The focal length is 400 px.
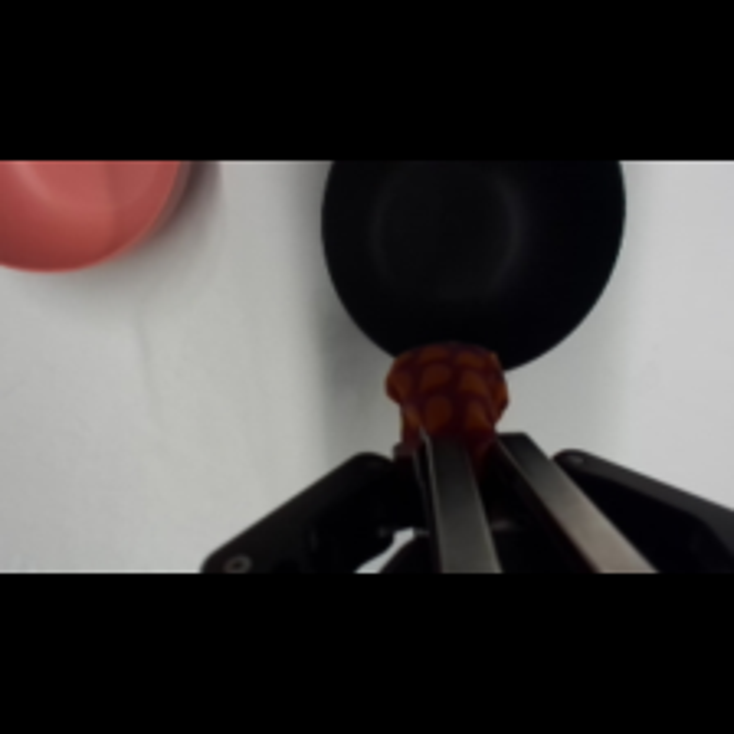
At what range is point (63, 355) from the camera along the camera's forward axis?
0.998 ft

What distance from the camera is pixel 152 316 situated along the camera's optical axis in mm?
299

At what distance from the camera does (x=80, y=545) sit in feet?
1.128

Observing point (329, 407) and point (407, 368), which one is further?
point (329, 407)

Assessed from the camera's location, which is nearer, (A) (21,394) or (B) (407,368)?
(B) (407,368)

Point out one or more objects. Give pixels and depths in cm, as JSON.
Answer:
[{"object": "red ball", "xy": [444, 388], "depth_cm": 13.1}, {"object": "black bowl", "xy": [476, 247], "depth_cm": 28.9}, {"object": "smaller pink-red bowl", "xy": [83, 211], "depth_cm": 28.0}]

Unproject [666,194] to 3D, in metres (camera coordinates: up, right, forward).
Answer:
(0.128, 0.215, 0.285)

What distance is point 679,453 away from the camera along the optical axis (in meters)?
0.335

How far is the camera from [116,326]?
0.983ft

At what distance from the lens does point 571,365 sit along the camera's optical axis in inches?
12.37

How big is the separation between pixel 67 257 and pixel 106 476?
0.180 meters

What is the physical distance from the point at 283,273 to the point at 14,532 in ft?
1.059

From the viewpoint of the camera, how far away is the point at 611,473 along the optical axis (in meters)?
0.102

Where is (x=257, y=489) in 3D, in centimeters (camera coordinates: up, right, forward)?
(-10.0, -9.4, 33.5)

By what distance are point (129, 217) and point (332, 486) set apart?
10.83 inches

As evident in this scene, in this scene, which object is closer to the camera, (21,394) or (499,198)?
(499,198)

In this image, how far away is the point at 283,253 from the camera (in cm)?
28.9

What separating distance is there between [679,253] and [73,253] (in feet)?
1.395
